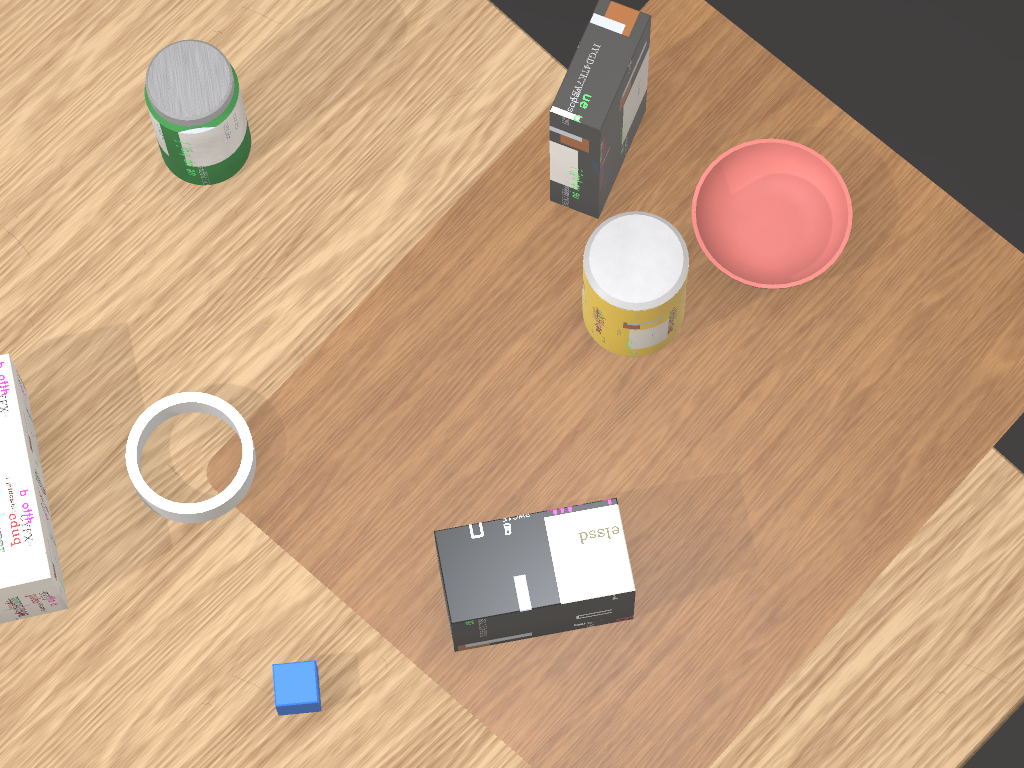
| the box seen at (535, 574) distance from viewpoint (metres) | 2.30 |
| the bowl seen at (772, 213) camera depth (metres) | 2.46 |
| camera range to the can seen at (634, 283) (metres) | 2.34 |
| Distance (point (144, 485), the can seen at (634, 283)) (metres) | 0.38 |
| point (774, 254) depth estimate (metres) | 2.45 |
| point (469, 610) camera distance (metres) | 2.29 |
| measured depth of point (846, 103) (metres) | 3.21 |
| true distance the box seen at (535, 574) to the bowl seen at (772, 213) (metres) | 0.35 |
